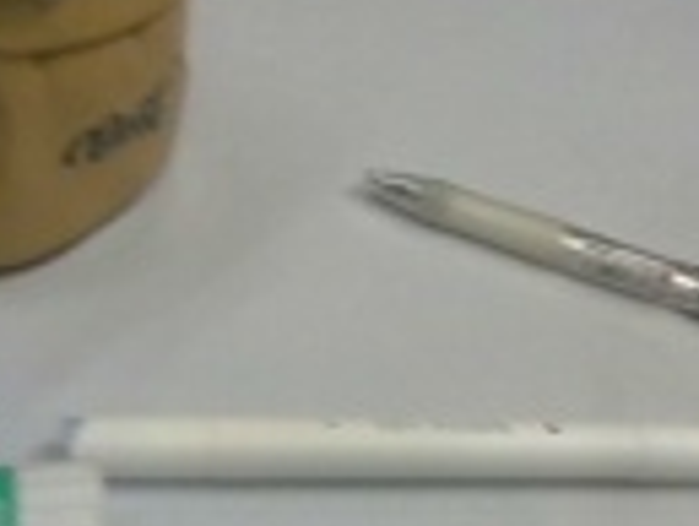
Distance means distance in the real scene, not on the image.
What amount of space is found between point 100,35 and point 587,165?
15.6 cm

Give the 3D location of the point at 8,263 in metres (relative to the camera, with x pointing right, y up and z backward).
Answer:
(-0.075, 0.001, -0.266)

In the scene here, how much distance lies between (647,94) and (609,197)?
0.058m

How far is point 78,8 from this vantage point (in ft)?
0.763

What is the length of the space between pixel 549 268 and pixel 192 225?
0.301 feet

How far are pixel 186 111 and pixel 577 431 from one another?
14.1 centimetres

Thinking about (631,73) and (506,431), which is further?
(631,73)

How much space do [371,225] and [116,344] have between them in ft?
0.245

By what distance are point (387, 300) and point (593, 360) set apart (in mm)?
51

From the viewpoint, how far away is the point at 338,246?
0.974 feet

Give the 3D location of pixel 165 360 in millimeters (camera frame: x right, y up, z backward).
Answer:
(-39, -20, -262)

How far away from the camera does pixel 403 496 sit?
248mm

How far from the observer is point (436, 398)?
26.7 centimetres

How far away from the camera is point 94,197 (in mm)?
272

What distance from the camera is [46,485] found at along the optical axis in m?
0.209

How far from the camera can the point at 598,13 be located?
0.400 metres

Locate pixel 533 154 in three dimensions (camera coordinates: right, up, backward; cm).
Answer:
(5.4, 3.2, -33.7)

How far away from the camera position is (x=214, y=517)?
23.7 centimetres

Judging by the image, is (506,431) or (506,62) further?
(506,62)

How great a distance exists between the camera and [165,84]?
275mm
